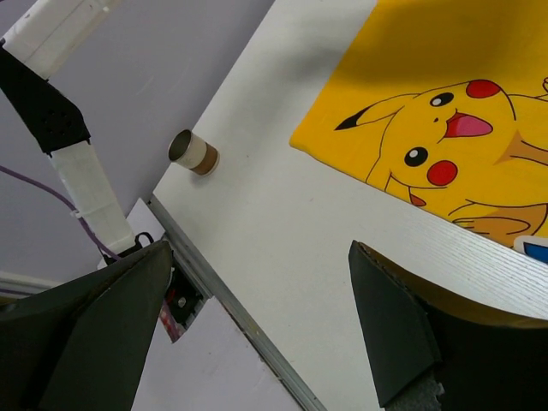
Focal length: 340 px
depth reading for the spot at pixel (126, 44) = 73.0 cm
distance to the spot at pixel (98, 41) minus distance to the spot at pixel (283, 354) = 22.9 cm
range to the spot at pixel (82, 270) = 88.4 cm
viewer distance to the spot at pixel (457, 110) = 43.2 cm
